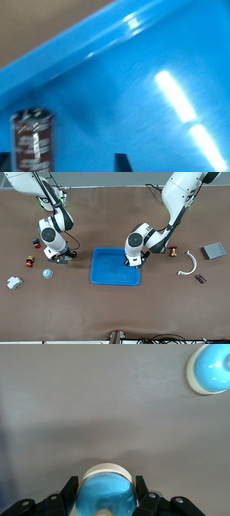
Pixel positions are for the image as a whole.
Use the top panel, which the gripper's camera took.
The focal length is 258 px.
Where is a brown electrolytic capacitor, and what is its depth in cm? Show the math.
Pixel: (34, 146)
Edges: (13, 146), (53, 146)
Size in pixels = 53 - 13 = 40 px
Real size ~ 2.5 cm
Depth = focal length * real size / size in pixels = 258 * 2.5 / 40 = 16.1 cm
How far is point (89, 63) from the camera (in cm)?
18.1
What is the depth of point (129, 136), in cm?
19.0
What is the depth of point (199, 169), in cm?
19.2
